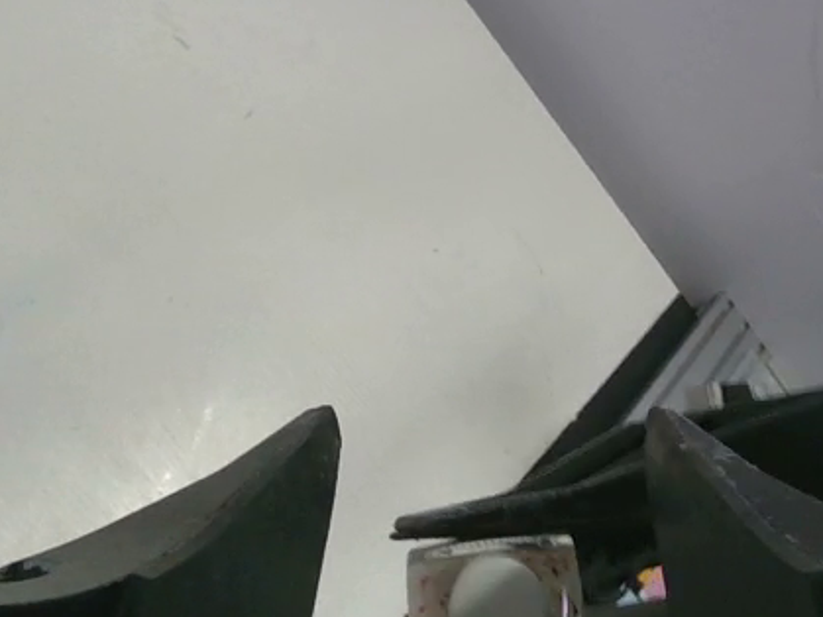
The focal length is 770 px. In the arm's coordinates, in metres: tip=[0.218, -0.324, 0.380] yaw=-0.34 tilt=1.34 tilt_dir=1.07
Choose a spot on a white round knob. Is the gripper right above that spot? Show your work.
White round knob: pixel (497, 608)
Going straight down, the gripper lands at: (132, 578)
Offset right in the picture ≈ 0.008 m
Offset up in the picture ≈ -0.033 m
Picture right, in the arm's axes = (cos(yaw), sin(yaw)) = (cos(-0.34), sin(-0.34)) = (0.943, -0.333)
Picture up, in the arm's axes = (-sin(yaw), cos(yaw)) = (0.333, 0.943)
Move = offset right × picture right + offset up × picture up = 0.008 × (0.943, -0.333) + (-0.033) × (0.333, 0.943) = (-0.003, -0.034) m
New position = tip + move = (0.218, -0.324) + (-0.003, -0.034) = (0.215, -0.358) m
Length of the move = √((-0.003)² + (-0.034)²) = 0.034 m
Lined up (within 0.02 m)? 0.034 ≥ 0.02, so no
